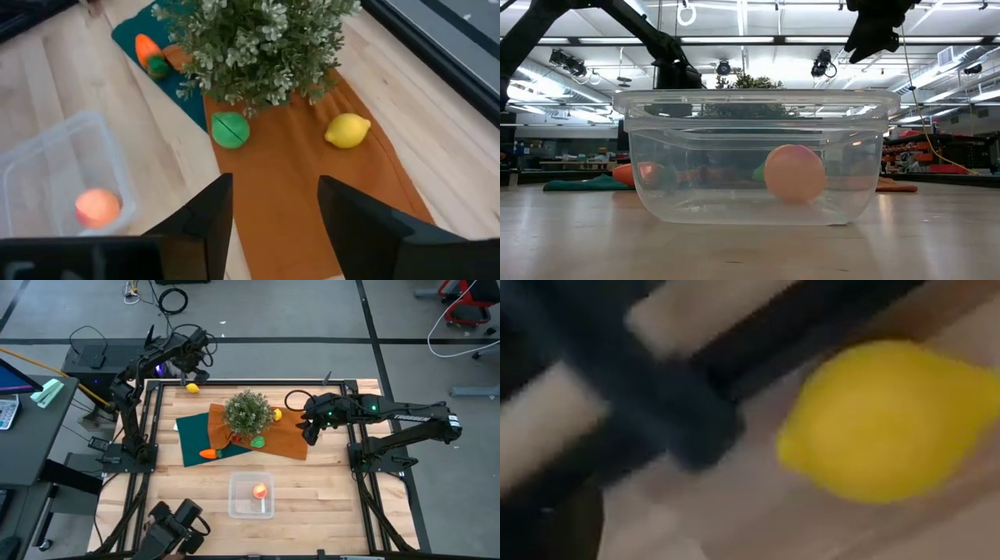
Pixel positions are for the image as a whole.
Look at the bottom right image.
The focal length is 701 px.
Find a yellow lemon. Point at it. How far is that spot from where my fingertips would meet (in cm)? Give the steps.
Where the fingertips would meet: pixel (838, 504), depth ≈ 11.0 cm
Yellow lemon: pixel (893, 418), depth ≈ 17.4 cm
Ahead = object depth - fingertip depth = 17.4 - 11.0 = 6.4 cm
Right of the fingertips ≈ 2.0 cm
Down from the fingertips ≈ -1.0 cm
Straight-line distance = sqrt(ahead^2 + right^2 + down^2) = sqrt(6.4^2 + 2.0^2 + (-1.0)^2) = 6.8 cm
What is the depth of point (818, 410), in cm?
17.9
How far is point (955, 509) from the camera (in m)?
0.213
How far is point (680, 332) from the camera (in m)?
0.211
